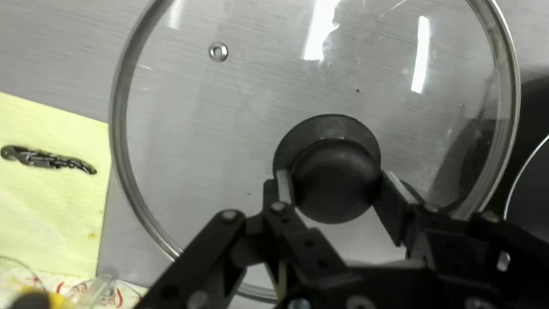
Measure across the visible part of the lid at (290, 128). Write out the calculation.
Actual size ≈ 25.1 cm
Edges: (110, 128), (515, 128)
Size in the image = 515 − 110 = 405 px
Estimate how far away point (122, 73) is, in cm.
18.4
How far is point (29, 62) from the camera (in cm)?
38.9
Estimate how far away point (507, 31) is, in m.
0.177
